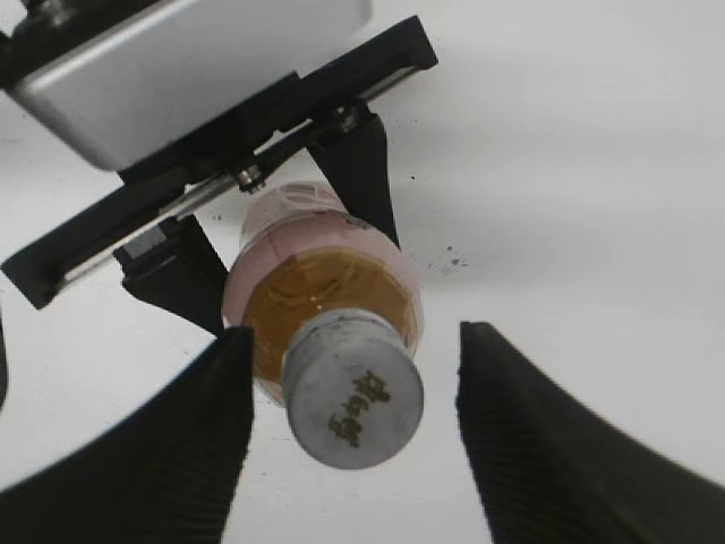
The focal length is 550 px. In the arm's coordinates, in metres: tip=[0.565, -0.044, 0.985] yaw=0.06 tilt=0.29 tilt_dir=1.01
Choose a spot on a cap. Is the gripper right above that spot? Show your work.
Cap: pixel (354, 392)
Spot straight below the gripper: (360, 367)
Error right in the image ≈ -0.004 m
Error up in the image ≈ 0.001 m
Image right, in the arm's axes = (cos(yaw), sin(yaw)) = (cos(0.06), sin(0.06)) = (0.998, 0.060)
Image up, in the arm's axes = (-sin(yaw), cos(yaw)) = (-0.060, 0.998)
Move = error right × image right + error up × image up = -0.004 × (0.998, 0.060) + 0.001 × (-0.060, 0.998) = (-0.004, 0.001) m
New position = tip + move = (0.565, -0.044) + (-0.004, 0.001) = (0.561, -0.043) m
Distance to move = √((-0.004)² + 0.001²) = 0.004 m
Lined up (within 0.02 m)? 0.004 < 0.02, so yes
